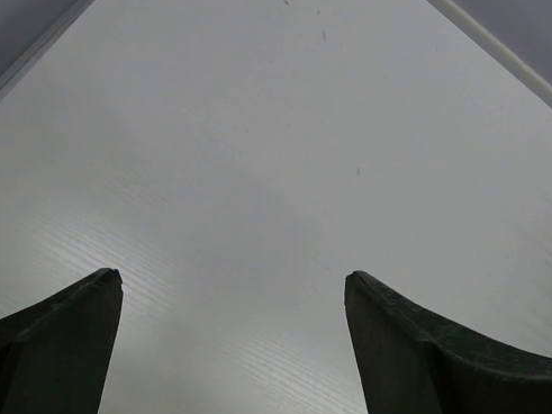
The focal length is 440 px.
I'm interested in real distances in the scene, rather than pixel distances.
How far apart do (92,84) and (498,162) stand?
0.429 meters

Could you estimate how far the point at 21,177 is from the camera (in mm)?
316

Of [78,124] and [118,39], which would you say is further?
[118,39]

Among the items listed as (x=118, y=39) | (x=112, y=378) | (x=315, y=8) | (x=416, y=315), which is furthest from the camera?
(x=315, y=8)

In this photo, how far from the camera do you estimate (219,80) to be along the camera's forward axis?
39.9 cm

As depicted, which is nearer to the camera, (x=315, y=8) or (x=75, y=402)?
(x=75, y=402)

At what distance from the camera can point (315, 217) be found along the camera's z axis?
15.77 inches

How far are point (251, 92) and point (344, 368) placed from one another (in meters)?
0.259

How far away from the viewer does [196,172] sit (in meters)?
0.369

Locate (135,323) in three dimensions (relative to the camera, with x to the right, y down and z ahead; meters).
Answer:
(-0.105, 0.087, 0.320)

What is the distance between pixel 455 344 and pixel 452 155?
1.427 ft

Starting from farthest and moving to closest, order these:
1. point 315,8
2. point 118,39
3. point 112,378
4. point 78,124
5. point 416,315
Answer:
point 315,8 → point 118,39 → point 78,124 → point 112,378 → point 416,315

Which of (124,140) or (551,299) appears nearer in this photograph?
(124,140)

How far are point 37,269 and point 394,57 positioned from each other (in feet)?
1.323

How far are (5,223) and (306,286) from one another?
0.241 meters

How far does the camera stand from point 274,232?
382mm

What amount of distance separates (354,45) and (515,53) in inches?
9.49

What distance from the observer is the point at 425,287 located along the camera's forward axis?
1.401ft

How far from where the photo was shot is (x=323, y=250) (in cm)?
39.5

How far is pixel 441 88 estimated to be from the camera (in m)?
0.500

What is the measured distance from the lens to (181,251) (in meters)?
0.347

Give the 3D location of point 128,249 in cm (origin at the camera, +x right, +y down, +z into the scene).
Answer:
(-11.4, 3.3, 33.2)

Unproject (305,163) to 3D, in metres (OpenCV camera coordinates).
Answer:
(0.026, -0.039, 0.410)
